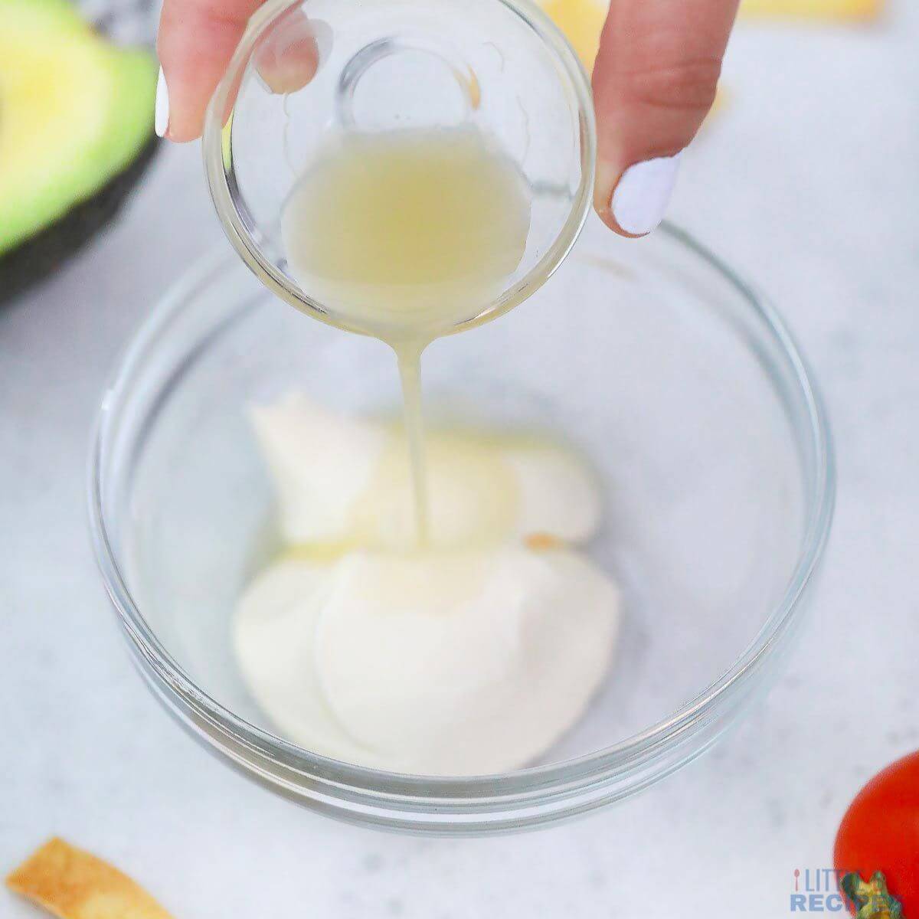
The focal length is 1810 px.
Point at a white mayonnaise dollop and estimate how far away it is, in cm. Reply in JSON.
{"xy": [429, 609], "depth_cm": 31.3}
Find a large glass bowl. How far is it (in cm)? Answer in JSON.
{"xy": [553, 367], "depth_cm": 34.9}
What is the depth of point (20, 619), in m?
0.319
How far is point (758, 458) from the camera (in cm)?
32.4
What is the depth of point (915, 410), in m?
0.342
